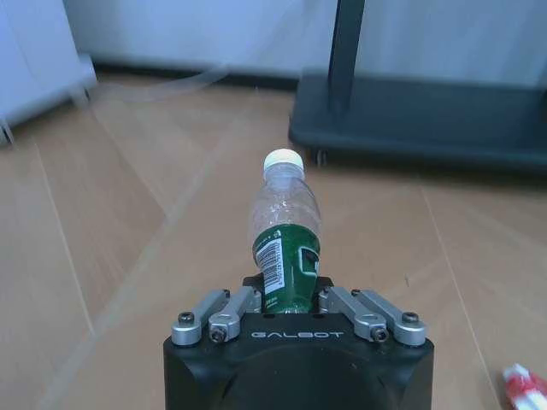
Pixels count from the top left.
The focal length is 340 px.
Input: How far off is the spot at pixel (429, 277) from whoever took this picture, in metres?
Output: About 0.432 metres.
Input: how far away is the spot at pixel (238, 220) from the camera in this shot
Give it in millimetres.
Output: About 512 millimetres.
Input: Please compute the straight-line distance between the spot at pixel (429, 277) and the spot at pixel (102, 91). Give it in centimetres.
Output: About 96.2 centimetres.
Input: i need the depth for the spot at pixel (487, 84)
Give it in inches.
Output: About 34.7 inches.
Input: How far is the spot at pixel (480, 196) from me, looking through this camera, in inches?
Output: About 23.3 inches.
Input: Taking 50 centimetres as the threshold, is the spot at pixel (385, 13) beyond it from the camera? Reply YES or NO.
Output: YES.
